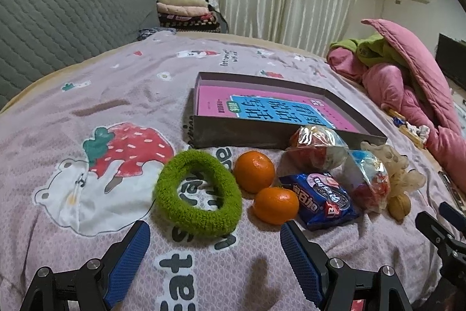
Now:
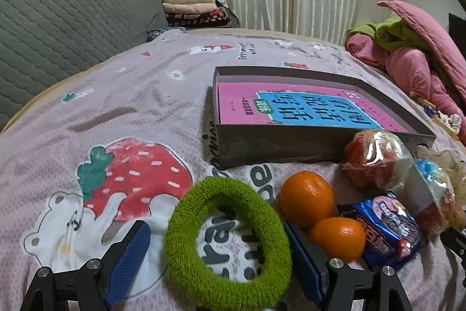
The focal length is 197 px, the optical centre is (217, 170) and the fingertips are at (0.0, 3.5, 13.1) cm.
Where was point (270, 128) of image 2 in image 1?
[234, 121]
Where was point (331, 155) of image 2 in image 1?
[282, 145]
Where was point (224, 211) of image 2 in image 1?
[195, 174]
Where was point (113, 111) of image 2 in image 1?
[111, 102]
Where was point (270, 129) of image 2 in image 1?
[234, 122]
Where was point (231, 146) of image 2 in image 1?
[203, 132]
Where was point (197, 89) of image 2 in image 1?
[182, 89]
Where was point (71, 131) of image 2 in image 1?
[74, 115]
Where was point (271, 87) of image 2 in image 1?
[243, 92]
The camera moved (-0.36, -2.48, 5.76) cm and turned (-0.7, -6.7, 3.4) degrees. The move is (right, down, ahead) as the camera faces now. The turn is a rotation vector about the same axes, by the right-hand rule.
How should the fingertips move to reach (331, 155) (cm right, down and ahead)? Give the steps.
Same point in image 1: (282, 145)
Lens distortion: too large to triangulate
Depth by eye ≈ 15.4 cm
Right of the camera ≈ 10.2 cm
Down from the camera ≈ -1.3 cm
From the fingertips = (right, down, depth) - fingertips = (10.2, -1.3, 15.4) - (0.0, 3.5, 13.1) = (10.2, -4.8, 2.3) cm
Between the fingers? no
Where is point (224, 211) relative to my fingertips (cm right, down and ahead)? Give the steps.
Same point in image 1: (195, 174)
Lens distortion: small
Without the rotation = (195, 174) rotated by (0.7, 6.7, -3.4) degrees = (218, 172)
Shift in y = 172 - 211 = -39 px
Pixels from centre = 172 - 170 = 2 px
Depth = (focal length × move down - pixels from centre × move ahead) / shift = (197 × (-2.48) - 2 × 5.76) / (-39) = (-488.56 - 11.52) / (-39) = -500.08 / (-39) = 12.8 cm
Right of the camera = (x - centre x) × depth / focal length = (224 - 217) × 12.8 / 197 = 0.5 cm
Down from the camera = (y - centre y) × depth / focal length = (211 - 170) × 12.8 / 197 = 2.7 cm
From the fingertips = (right, down, depth) - fingertips = (0.5, 2.7, 12.8) - (0.0, 3.5, 13.1) = (0.5, -0.8, -0.3) cm
Between the fingers? yes
